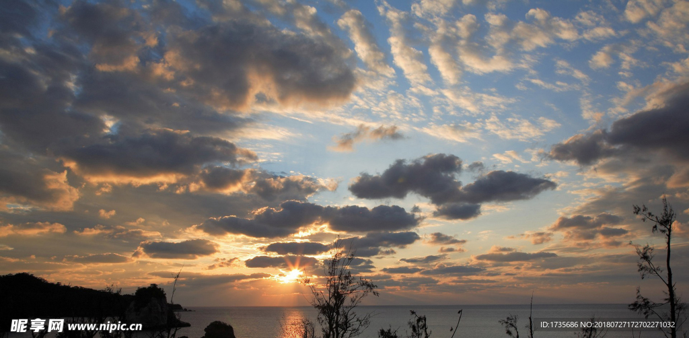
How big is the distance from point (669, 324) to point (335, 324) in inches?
797

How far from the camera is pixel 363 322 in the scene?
19500 millimetres

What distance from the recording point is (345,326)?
19734 mm

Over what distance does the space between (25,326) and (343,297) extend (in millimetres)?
19897

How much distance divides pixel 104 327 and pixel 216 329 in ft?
166

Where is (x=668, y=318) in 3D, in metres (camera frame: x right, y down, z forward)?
(22.29, 10.25, 27.12)

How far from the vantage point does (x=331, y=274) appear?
745 inches

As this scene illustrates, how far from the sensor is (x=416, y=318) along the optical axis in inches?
982

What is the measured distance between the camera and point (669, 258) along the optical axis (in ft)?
79.0

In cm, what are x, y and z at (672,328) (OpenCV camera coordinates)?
(1889, 916, 2270)

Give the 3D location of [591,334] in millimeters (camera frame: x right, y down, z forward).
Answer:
(13535, 9066, 21641)

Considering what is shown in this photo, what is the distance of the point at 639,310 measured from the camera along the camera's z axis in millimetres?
24375

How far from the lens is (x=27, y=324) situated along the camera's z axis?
73.8 feet

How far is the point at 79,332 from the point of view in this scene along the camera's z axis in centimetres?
2269

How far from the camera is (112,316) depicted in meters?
23.1
